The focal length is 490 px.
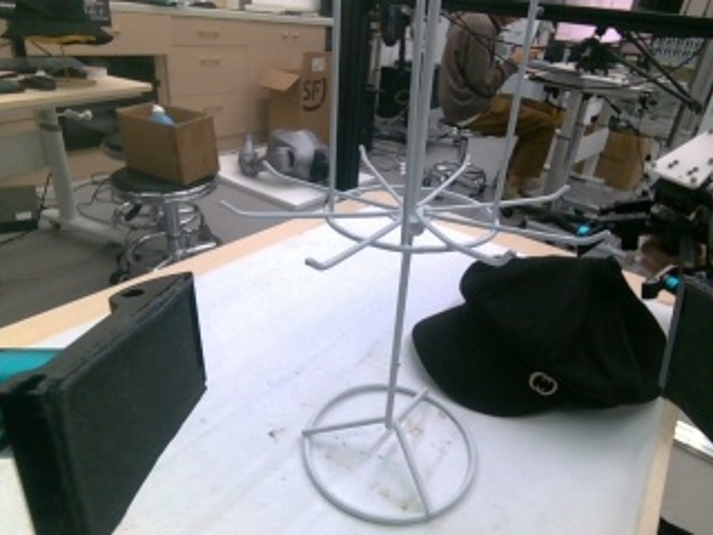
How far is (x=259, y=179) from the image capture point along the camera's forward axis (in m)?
2.801

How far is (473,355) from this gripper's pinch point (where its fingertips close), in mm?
374

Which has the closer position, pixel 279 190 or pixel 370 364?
pixel 370 364

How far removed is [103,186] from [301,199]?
1000mm

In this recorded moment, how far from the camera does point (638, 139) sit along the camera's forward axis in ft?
10.052

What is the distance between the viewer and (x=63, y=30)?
151.8 cm

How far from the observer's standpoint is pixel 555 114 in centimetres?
268.6

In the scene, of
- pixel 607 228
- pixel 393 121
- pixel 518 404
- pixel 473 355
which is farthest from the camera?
pixel 393 121

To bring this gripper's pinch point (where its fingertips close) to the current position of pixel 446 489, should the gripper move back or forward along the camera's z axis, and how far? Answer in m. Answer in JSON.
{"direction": "forward", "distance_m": 0.238}

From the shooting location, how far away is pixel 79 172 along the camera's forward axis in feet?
8.346

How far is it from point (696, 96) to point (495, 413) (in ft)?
7.160

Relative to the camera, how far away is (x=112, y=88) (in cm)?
162.8

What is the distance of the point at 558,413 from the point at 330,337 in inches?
9.09

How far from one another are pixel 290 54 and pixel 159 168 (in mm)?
2171

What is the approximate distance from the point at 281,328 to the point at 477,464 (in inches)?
9.48

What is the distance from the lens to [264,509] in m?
0.329

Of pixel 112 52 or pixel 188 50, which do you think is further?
pixel 188 50

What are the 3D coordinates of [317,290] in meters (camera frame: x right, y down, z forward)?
(-0.046, 0.028, 0.587)

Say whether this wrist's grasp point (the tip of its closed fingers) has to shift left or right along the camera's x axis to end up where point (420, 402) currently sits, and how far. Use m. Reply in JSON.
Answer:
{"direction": "right", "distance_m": 0.041}

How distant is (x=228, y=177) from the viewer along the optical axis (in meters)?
2.755

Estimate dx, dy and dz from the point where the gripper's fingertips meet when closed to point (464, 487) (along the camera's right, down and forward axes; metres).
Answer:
(0.064, 0.154, 0.238)

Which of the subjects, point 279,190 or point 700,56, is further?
point 279,190

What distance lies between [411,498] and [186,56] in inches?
115.41

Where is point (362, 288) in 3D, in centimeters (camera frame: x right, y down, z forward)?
(0.8, 2.6, 59.9)

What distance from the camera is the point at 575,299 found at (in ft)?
1.451

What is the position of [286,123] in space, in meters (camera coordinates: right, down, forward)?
(-0.462, -0.959, 3.257)

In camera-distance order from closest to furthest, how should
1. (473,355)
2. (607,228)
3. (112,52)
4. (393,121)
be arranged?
1. (473,355)
2. (607,228)
3. (112,52)
4. (393,121)
